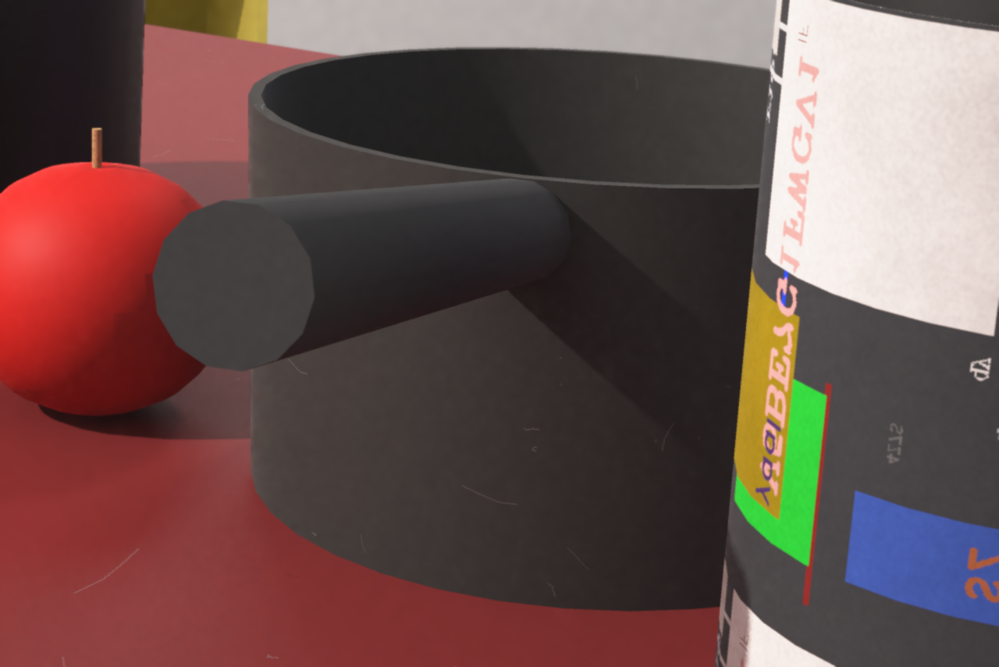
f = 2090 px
Prompt: What's the distance from my viewpoint to the pot at column 517, row 389?
Response: 441 mm

Prompt: Where along the depth axis is the spot at column 966, row 404, counting from the camera?
Response: 258 mm

Prompt: How far apart, point to point, are the spot at column 966, row 404 and the pot at column 517, row 389?
Response: 191 mm

Prompt: Along the viewing direction, how far away is the spot at column 848, row 480?
Response: 272 mm

Prompt: What distance separates the spot at column 842, row 176 from the camera?
Response: 265 mm

Prompt: What depth does the camera see the spot at column 383, row 344 at?
Response: 451 mm

Prompt: Checking: how far is the spot at column 442, row 212 from the spot at column 848, row 480?
Response: 93 mm

Prompt: What's the z-distance of the spot at column 731, row 274 from the camera?
Response: 435 mm

